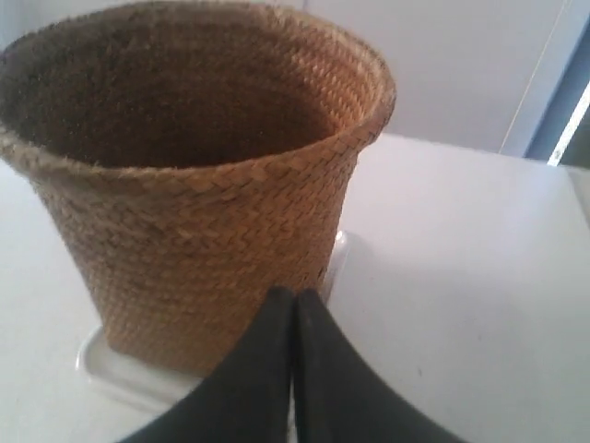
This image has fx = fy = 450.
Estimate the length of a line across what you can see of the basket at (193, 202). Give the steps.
Physical size ≈ 25.2 cm
Edge pixels: (62, 235), (378, 53)
Size in the image = √((378 - 62)² + (235 - 53)²) = 365 px
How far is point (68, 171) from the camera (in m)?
0.21
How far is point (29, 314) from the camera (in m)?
0.43
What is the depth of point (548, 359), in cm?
42.0
